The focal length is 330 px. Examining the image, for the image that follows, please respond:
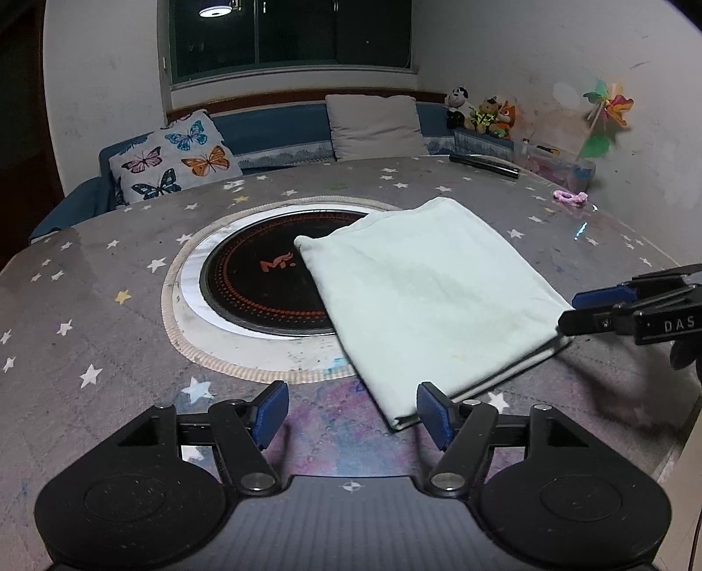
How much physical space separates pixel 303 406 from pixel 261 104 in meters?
2.125

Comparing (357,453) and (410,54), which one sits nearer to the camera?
(357,453)

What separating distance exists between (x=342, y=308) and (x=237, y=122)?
5.718 feet

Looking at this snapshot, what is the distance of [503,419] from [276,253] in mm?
287

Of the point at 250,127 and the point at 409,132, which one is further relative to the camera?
the point at 409,132

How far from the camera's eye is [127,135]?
53.55 inches

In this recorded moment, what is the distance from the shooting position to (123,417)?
0.550ft

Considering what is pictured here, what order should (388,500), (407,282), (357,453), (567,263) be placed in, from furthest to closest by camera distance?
(567,263) > (407,282) > (357,453) > (388,500)

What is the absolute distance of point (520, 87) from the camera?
57.94 inches

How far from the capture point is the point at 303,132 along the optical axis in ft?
5.525

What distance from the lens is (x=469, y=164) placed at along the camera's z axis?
0.633 metres

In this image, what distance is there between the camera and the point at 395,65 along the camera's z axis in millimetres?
2301

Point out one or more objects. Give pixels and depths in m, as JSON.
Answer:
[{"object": "pale green folded garment", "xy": [430, 294], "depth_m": 0.246}, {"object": "round black hotplate", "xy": [259, 289], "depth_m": 0.282}, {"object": "butterfly pillow", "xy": [175, 162], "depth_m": 1.270}]

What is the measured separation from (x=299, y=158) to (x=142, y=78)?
3.673 ft

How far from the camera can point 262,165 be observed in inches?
65.49

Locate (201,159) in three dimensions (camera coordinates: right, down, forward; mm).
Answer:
(-732, -721, 1336)

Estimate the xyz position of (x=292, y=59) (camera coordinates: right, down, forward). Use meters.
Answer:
(-0.484, -1.987, 2.007)

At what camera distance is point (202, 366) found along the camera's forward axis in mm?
207
